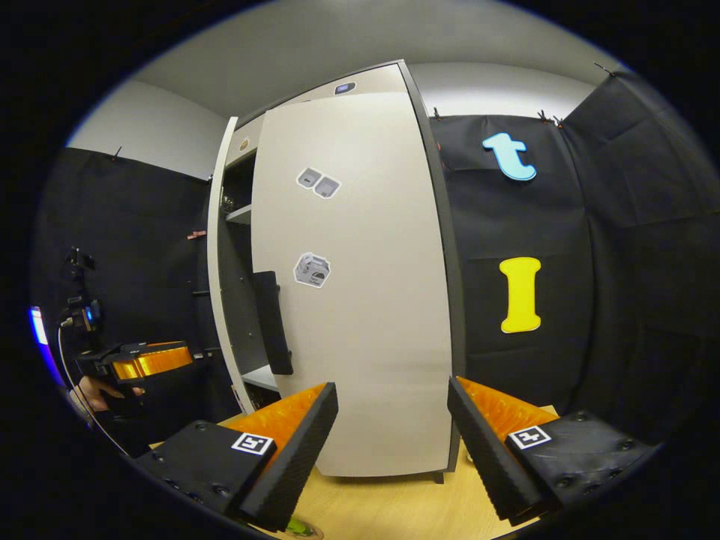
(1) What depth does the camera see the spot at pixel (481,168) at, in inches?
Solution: About 31.5 in from the camera.
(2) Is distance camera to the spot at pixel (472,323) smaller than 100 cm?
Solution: yep
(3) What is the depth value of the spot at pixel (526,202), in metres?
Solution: Maybe 0.725 m.
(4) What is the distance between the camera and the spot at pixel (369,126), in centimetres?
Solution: The spot at pixel (369,126) sits about 33.5 cm away.
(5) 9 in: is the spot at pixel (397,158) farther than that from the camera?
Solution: yep
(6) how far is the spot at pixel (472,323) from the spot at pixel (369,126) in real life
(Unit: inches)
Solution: Just about 31.8 in.
